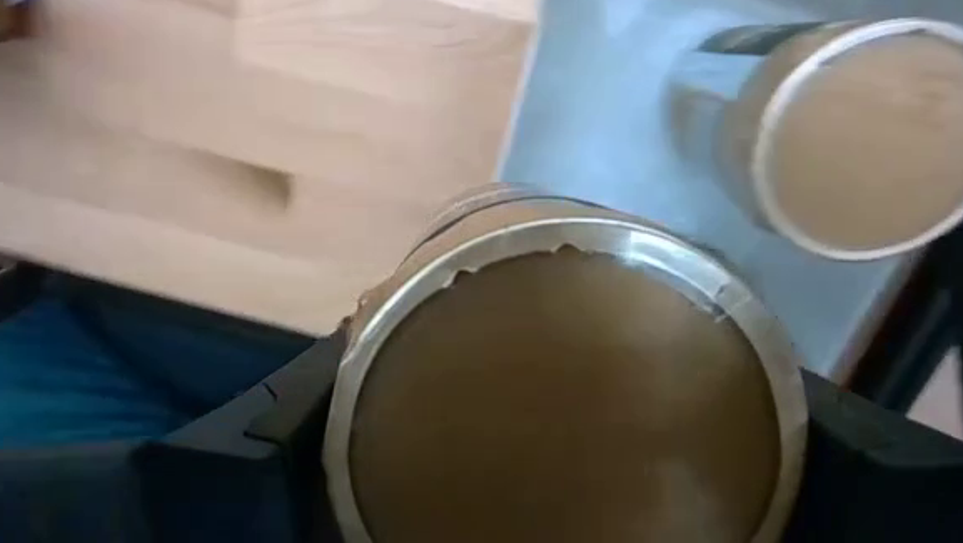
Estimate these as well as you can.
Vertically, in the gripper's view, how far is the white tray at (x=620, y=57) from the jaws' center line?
up: 4.9 centimeters
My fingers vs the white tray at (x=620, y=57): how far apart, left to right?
right: 4.6 centimeters
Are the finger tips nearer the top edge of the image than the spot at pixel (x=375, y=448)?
yes
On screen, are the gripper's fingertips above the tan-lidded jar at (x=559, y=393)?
yes
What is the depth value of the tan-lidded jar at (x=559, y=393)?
6.8 centimeters
